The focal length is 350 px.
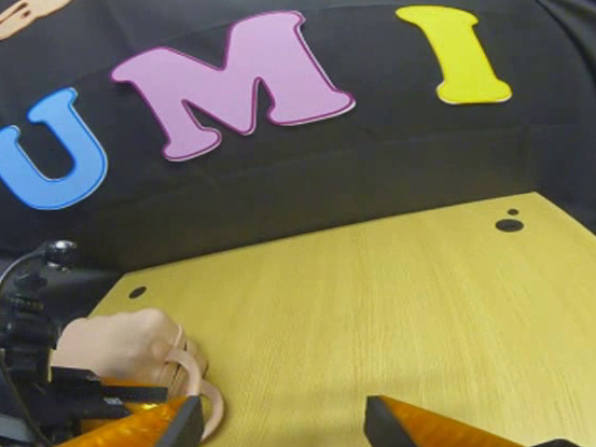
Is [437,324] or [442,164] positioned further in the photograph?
[442,164]

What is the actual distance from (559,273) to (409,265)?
25.4cm

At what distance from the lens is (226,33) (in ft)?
1.634

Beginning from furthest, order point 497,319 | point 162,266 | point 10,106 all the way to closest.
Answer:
1. point 162,266
2. point 10,106
3. point 497,319

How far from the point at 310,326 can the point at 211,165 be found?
0.380 m

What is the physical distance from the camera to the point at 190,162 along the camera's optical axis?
623 mm

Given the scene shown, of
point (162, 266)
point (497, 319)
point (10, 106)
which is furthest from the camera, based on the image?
point (162, 266)

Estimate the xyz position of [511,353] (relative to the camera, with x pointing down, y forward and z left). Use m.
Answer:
(0.156, 0.314, -0.253)

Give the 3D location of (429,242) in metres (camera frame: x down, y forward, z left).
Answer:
(0.032, 0.578, -0.234)

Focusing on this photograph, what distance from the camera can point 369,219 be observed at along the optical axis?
2.323 ft

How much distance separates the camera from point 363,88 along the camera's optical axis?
55.1cm

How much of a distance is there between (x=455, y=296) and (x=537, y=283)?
0.131 metres

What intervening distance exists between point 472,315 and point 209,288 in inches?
19.34

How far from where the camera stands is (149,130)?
583 mm

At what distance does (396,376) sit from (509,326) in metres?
0.163

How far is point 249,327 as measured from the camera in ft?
1.705

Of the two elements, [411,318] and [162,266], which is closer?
[411,318]

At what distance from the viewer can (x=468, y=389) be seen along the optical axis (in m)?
0.295

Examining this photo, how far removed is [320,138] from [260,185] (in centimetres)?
15.6

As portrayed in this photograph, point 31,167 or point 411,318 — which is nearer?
point 411,318

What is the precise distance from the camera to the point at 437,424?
0.332 feet

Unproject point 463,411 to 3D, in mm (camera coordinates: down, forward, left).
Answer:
(207, 269, -177)

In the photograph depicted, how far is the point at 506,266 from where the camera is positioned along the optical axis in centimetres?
45.5
